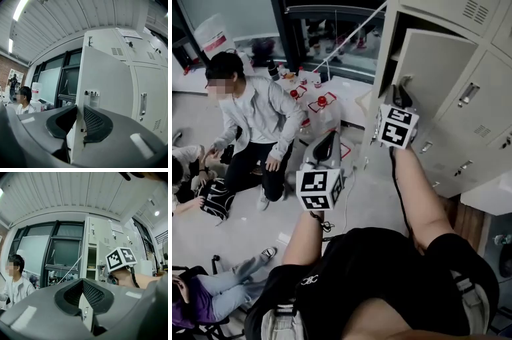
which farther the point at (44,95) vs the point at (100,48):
point at (44,95)
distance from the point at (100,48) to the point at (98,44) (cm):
4
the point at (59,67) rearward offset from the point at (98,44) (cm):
128
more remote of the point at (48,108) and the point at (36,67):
point at (36,67)
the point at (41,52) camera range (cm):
170
